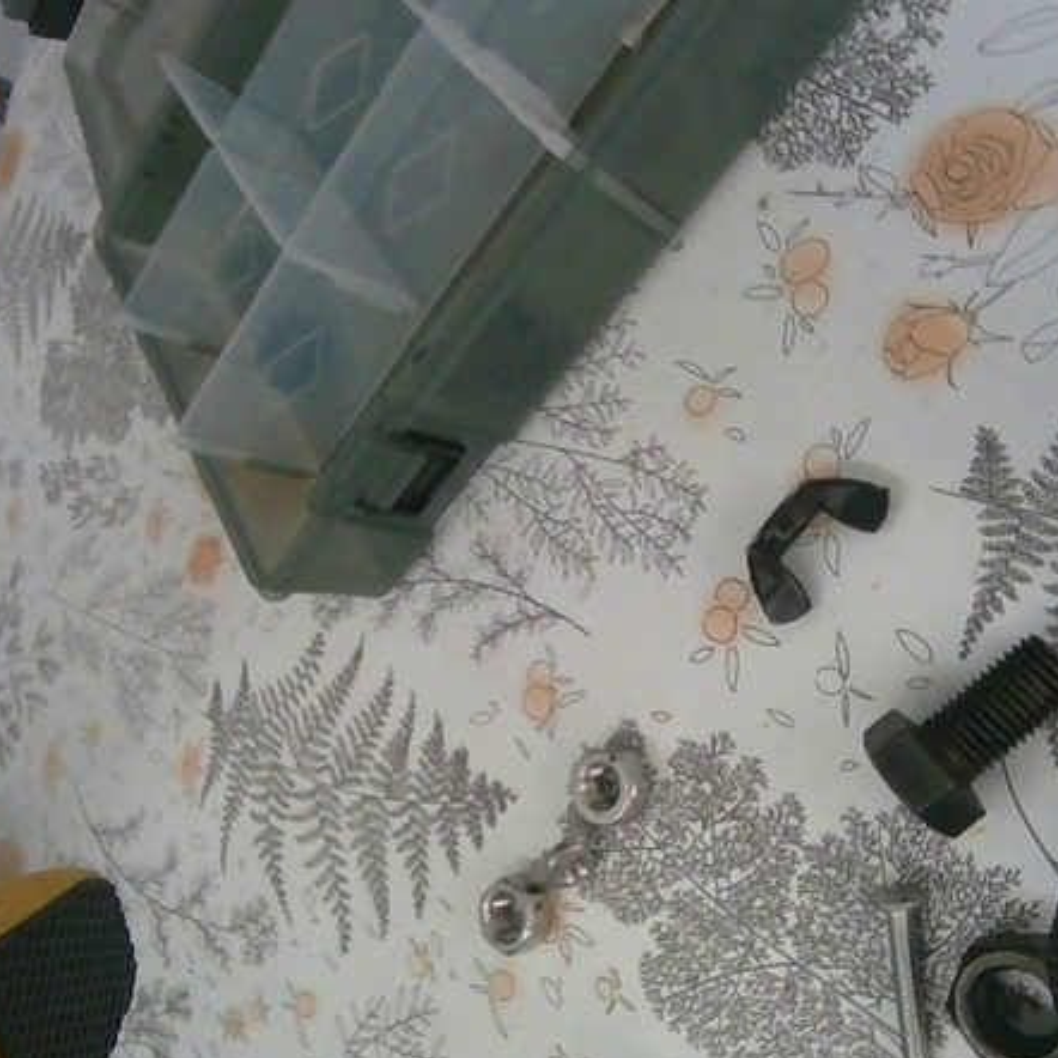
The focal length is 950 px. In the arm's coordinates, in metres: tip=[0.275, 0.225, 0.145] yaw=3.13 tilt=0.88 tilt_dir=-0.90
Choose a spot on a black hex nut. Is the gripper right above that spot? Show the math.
Black hex nut: at (1008, 1006)
Going straight down, the gripper lands at: (948, 832)
Offset right in the picture ≈ 0.004 m
Offset up in the picture ≈ -0.035 m
Picture right, in the arm's axes = (cos(yaw), sin(yaw)) = (cos(3.13), sin(3.13)) = (-1.000, 0.012)
Picture up, in the arm's axes = (-sin(yaw), cos(yaw)) = (-0.012, -1.000)
Move = offset right × picture right + offset up × picture up = 0.004 × (-1.000, 0.012) + (-0.035) × (-0.012, -1.000) = (-0.004, 0.035) m
New position = tip + move = (0.275, 0.225) + (-0.004, 0.035) = (0.271, 0.260) m
Length of the move = √((-0.004)² + 0.035²) = 0.035 m
Lined up (within 0.02 m)? 0.035 ≥ 0.02, so no
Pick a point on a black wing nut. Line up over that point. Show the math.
Black wing nut: at (786, 527)
Going straight down, the gripper lands at: (948, 832)
Offset right in the picture ≈ -0.033 m
Offset up in the picture ≈ 0.066 m
Picture right, in the arm's axes = (cos(yaw), sin(yaw)) = (cos(3.13), sin(3.13)) = (-1.000, 0.012)
Picture up, in the arm's axes = (-sin(yaw), cos(yaw)) = (-0.012, -1.000)
Move = offset right × picture right + offset up × picture up = -0.033 × (-1.000, 0.012) + 0.066 × (-0.012, -1.000) = (0.032, -0.066) m
New position = tip + move = (0.275, 0.225) + (0.032, -0.066) = (0.307, 0.159) m
Length of the move = √(0.032² + (-0.066)²) = 0.073 m
Lined up before the move (within 0.02 m)? 0.073 ≥ 0.02, so no
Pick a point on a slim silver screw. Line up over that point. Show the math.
Slim silver screw: at (908, 970)
Going straight down, the gripper lands at: (948, 832)
Offset right in the picture ≈ -0.014 m
Offset up in the picture ≈ -0.029 m
Picture right, in the arm's axes = (cos(yaw), sin(yaw)) = (cos(3.13), sin(3.13)) = (-1.000, 0.012)
Picture up, in the arm's axes = (-sin(yaw), cos(yaw)) = (-0.012, -1.000)
Move = offset right × picture right + offset up × picture up = -0.014 × (-1.000, 0.012) + (-0.029) × (-0.012, -1.000) = (0.014, 0.029) m
New position = tip + move = (0.275, 0.225) + (0.014, 0.029) = (0.289, 0.254) m
Length of the move = √(0.014² + 0.029²) = 0.032 m
Lined up before the move (within 0.02 m)? 0.032 ≥ 0.02, so no
